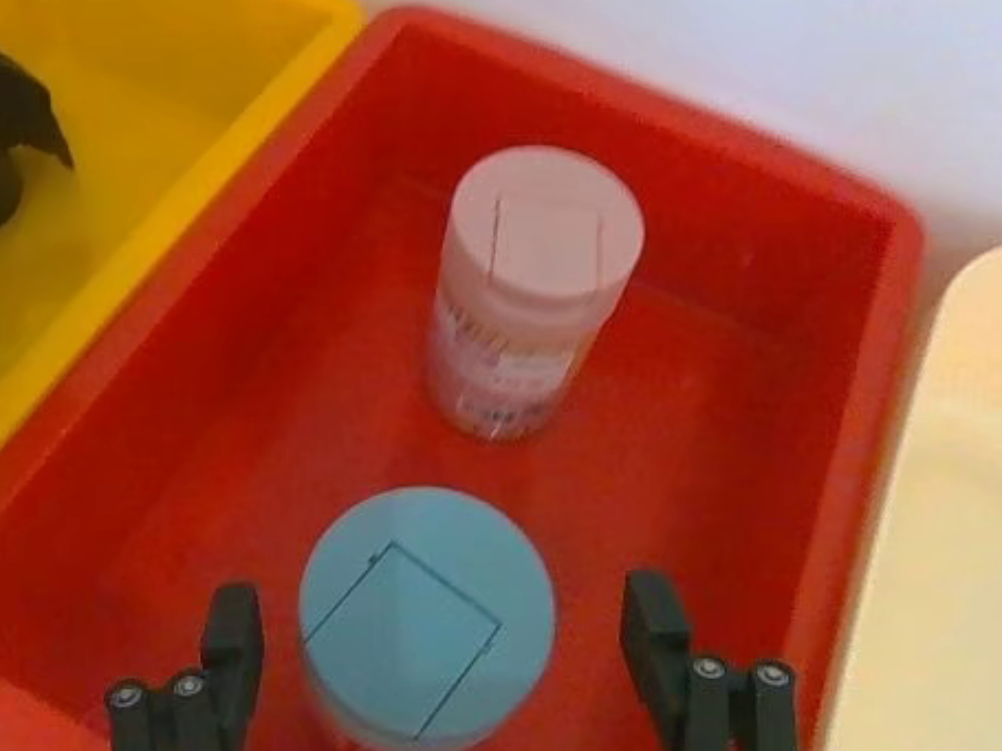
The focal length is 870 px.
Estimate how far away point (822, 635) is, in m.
0.18
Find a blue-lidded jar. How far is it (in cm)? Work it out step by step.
Pixel: (426, 622)
Edge pixels: (330, 710), (514, 527)
Apparent size = √((514 - 330)² + (710 - 527)²) = 260 px
Physical size ≈ 5.0 cm
Depth = focal length · physical size / apparent size = 870 · 5.0 / 260 = 16.7 cm
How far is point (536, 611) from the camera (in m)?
0.17
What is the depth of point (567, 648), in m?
0.25
